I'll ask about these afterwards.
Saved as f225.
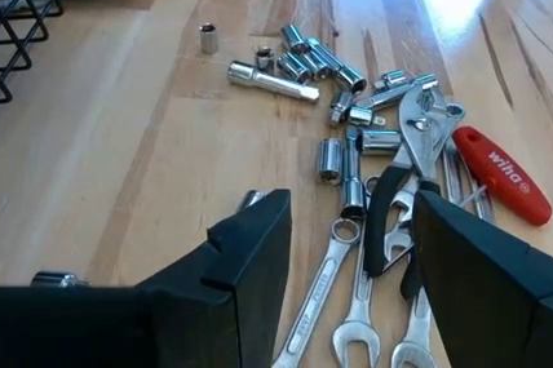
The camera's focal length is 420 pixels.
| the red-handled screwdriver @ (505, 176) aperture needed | 2.7 cm |
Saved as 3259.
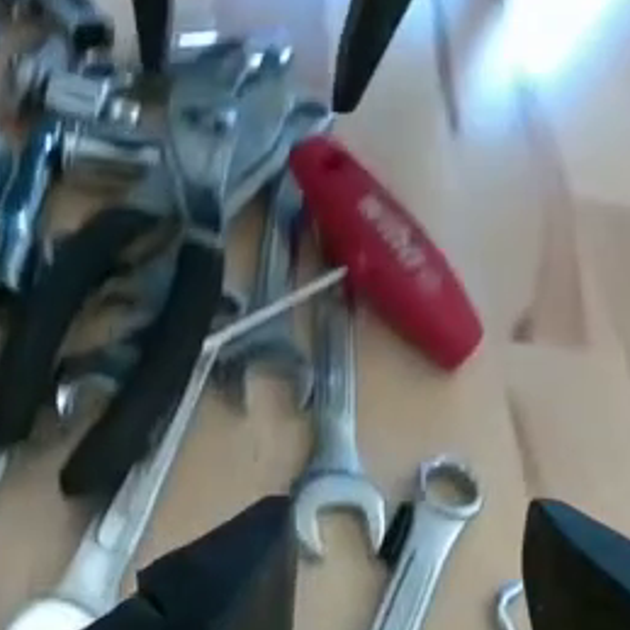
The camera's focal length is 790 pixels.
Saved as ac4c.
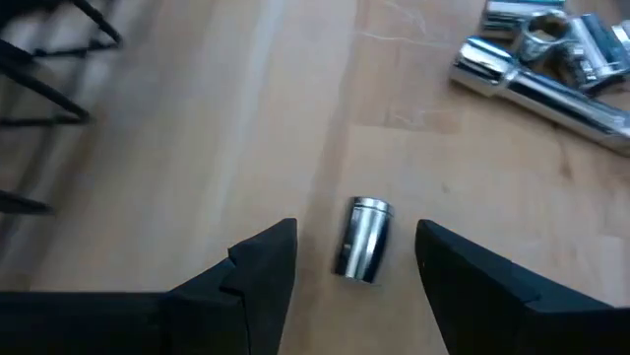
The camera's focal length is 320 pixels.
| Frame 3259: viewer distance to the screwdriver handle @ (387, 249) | 21.4 cm |
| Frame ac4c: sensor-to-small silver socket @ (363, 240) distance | 10.3 cm |
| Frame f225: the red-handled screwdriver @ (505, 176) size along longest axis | 7.9 cm |
